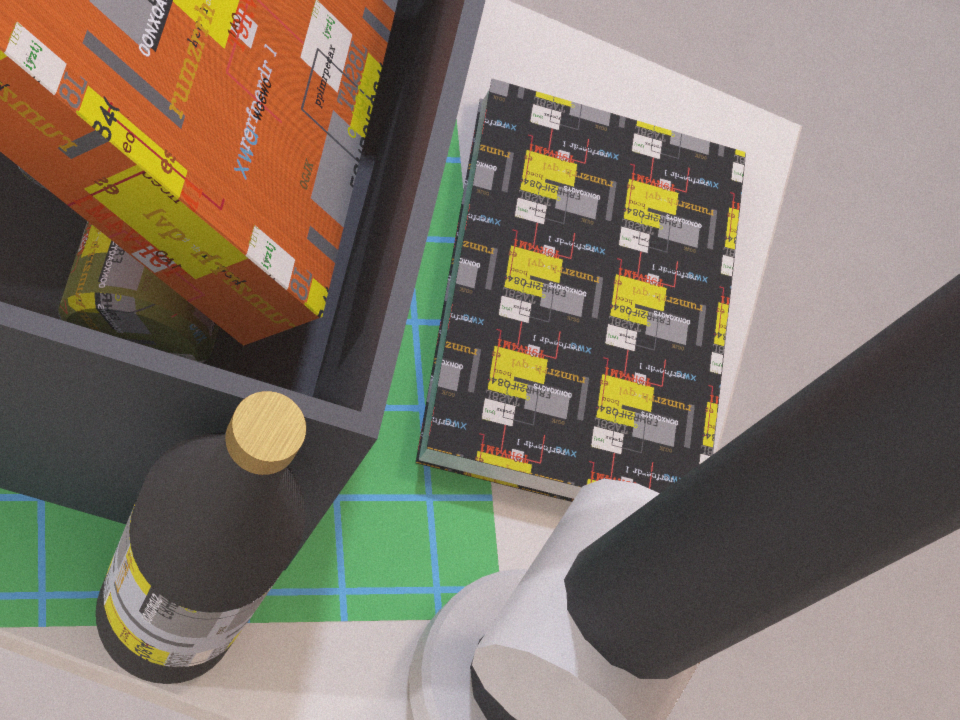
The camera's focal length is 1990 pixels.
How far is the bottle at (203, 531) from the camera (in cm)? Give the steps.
Actual span ≈ 7.3 cm
Edges: (141, 489), (275, 580)
Span in the image = √((275 − 141)² + (580 − 489)²) = 162 px
Depth = focal length × actual span / span in the image = 1990 × 7.3 / 162 = 89.7 cm
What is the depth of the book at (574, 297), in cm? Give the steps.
Actual span ≈ 17.1 cm
Edges: (448, 275), (726, 324)
Span in the image = √((726 − 448)² + (324 − 275)²) = 282 px
Depth = focal length × actual span / span in the image = 1990 × 17.1 / 282 = 120.7 cm
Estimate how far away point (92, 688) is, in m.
1.856
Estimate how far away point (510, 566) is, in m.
1.134
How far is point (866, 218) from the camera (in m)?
2.302
